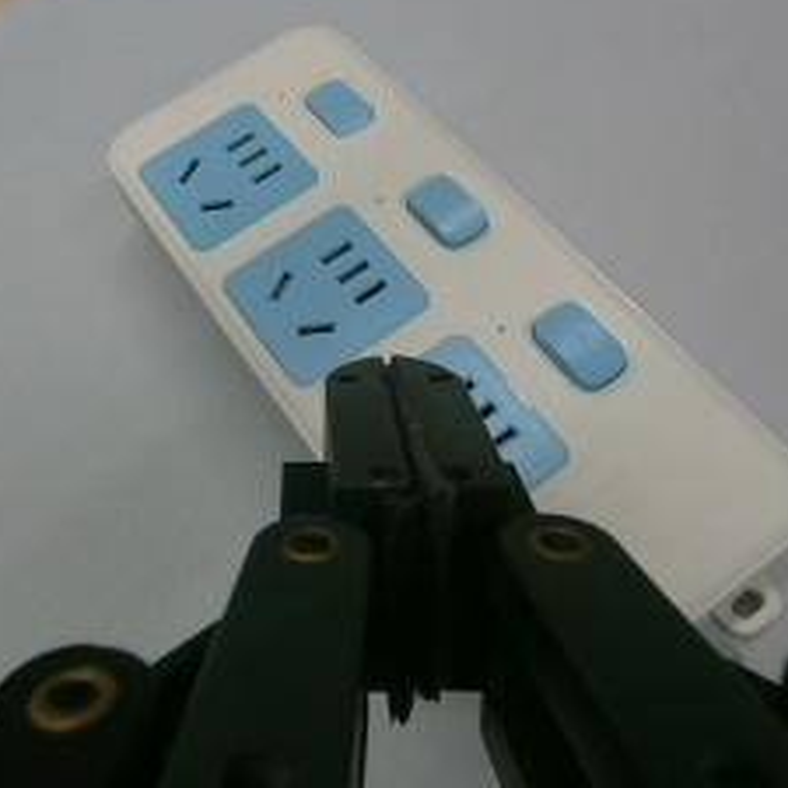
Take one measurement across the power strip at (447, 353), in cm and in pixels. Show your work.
Real size ≈ 17.9 cm
Edges: (176, 100), (747, 633)
Apparent size = √((747 − 176)² + (633 − 100)²) = 781 px
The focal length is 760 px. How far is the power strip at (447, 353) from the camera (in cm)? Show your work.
Distance = focal length × real size / apparent size = 760 × 17.9 / 781 = 17.4 cm
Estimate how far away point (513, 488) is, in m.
0.081
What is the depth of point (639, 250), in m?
0.196
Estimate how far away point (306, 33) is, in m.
0.204
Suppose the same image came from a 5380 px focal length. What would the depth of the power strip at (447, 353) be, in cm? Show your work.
Distance = focal length × real size / apparent size = 5380 × 17.9 / 781 = 123.3 cm
